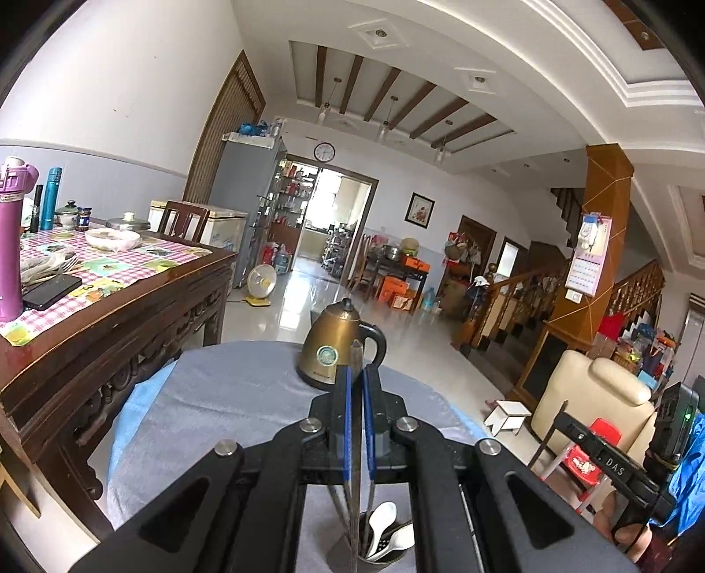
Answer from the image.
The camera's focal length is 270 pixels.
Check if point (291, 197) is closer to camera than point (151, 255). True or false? false
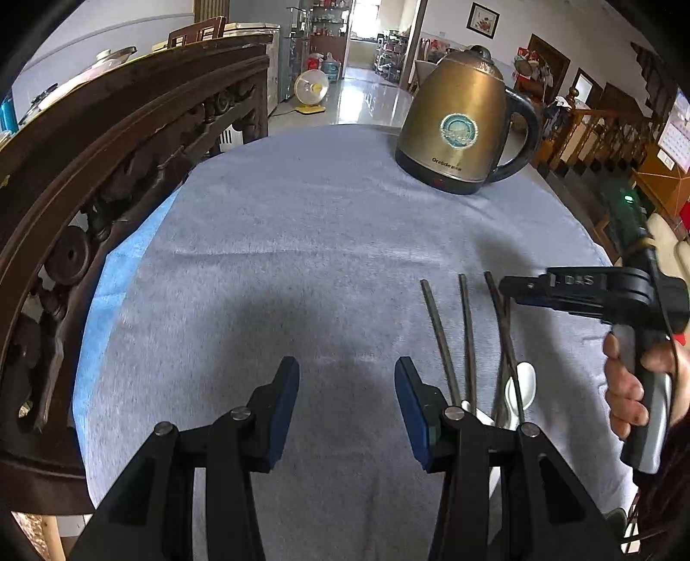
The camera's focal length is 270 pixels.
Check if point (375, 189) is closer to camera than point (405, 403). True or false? false
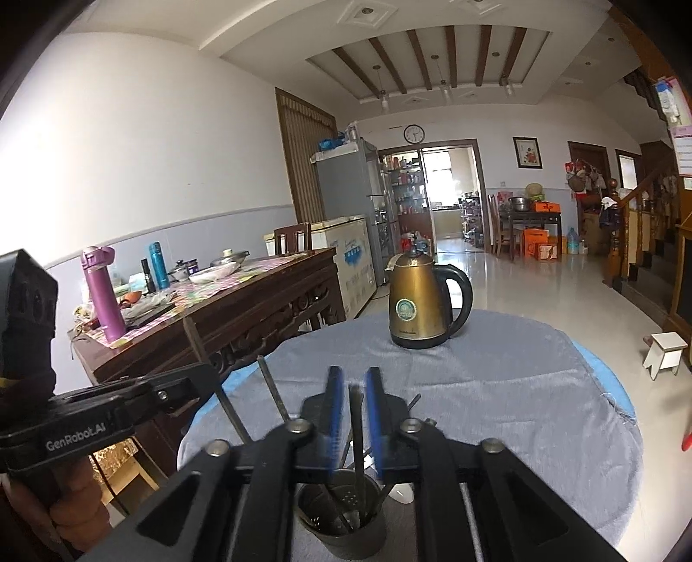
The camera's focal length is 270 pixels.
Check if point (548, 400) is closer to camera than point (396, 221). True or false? true
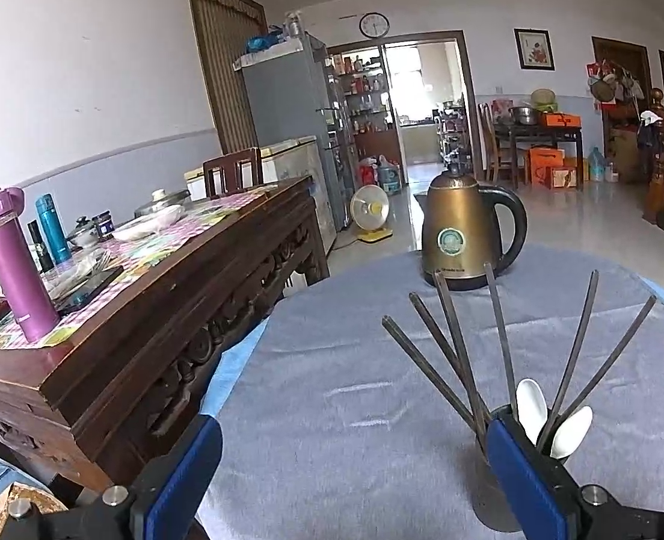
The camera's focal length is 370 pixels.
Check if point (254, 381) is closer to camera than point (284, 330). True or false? true
